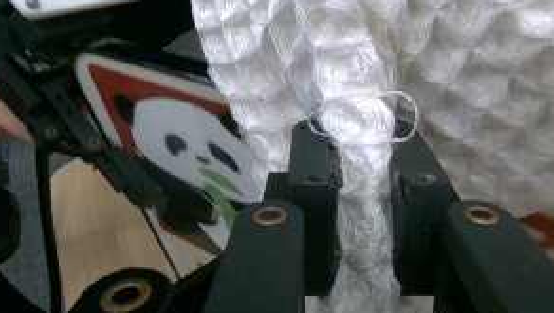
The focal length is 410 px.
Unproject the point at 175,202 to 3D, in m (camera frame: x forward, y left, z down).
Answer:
(0.260, 0.061, 0.027)

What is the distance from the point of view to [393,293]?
0.08m

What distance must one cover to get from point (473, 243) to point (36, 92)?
256 millimetres

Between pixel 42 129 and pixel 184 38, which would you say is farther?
pixel 184 38

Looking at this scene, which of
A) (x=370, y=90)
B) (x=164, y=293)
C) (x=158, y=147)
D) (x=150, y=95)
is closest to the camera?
(x=164, y=293)

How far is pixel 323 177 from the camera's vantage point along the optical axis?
0.08 m

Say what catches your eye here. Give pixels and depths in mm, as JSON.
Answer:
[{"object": "sign", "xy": [181, 137], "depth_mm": 208}, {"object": "cloth", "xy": [446, 44], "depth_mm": 89}]

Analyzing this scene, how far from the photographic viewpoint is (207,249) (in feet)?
0.94

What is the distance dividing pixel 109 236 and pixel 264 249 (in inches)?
18.75

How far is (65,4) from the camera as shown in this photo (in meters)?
0.22

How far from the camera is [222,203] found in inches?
9.06

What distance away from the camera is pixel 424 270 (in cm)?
7.9

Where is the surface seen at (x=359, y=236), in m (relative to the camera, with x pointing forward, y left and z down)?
(0.082, -0.017, 0.016)

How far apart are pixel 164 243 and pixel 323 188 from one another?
0.26m

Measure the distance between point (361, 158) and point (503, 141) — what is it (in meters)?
0.04

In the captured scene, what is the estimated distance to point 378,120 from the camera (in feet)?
0.28

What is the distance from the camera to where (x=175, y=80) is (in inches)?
7.13

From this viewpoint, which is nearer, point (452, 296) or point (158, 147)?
point (452, 296)
